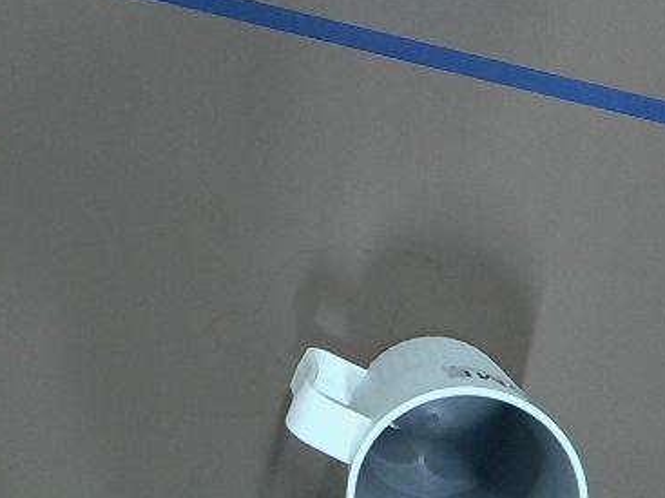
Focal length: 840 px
- spatial distance the point at (598, 343) to the point at (544, 33) (m): 0.14
- measured depth of the point at (412, 404) (m): 0.30
- range to the point at (519, 105) (m): 0.37
- camera depth of the point at (598, 343) (m): 0.39
- the point at (6, 489) depth value (m): 0.39
- distance from camera to the point at (212, 343) (m): 0.39
- the point at (544, 33) depth from viewpoint (m): 0.37
